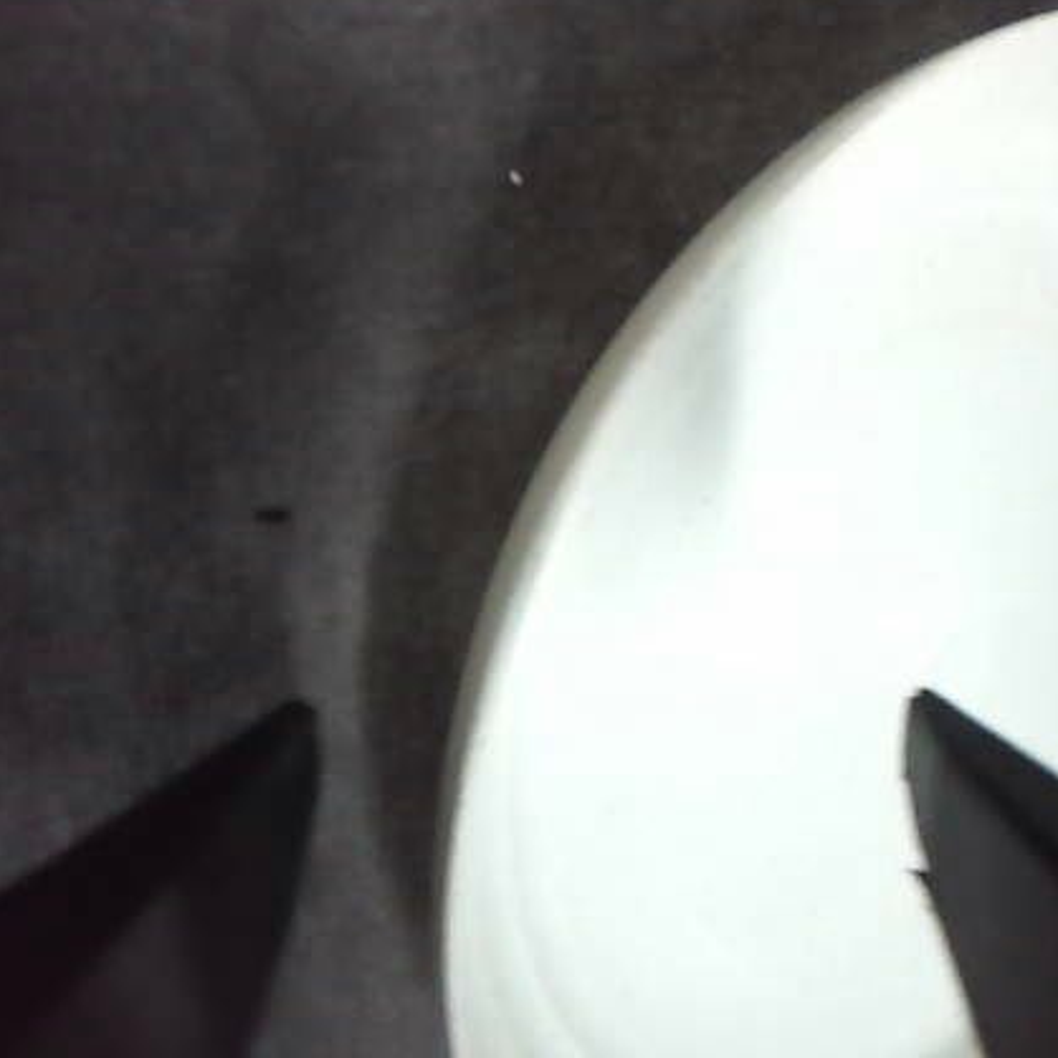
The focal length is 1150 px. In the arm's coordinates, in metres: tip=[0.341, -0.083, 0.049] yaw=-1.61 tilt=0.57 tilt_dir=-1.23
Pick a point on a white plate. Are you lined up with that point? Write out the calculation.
White plate: pixel (1008, 411)
Where the gripper would land: (534, 670)
Offset right in the picture ≈ 0.086 m
Offset up in the picture ≈ 0.026 m
Picture right, in the arm's axes = (cos(yaw), sin(yaw)) = (cos(-1.61), sin(-1.61)) = (-0.039, -0.999)
Picture up, in the arm's axes = (-sin(yaw), cos(yaw)) = (0.999, -0.039)
Move = offset right × picture right + offset up × picture up = 0.086 × (-0.039, -0.999) + 0.026 × (0.999, -0.039) = (0.023, -0.087) m
New position = tip + move = (0.341, -0.083) + (0.023, -0.087) = (0.364, -0.170) m
Distance to move = √(0.023² + (-0.087)²) = 0.090 m
Lined up (within 0.02 m)? 0.090 ≥ 0.02, so no
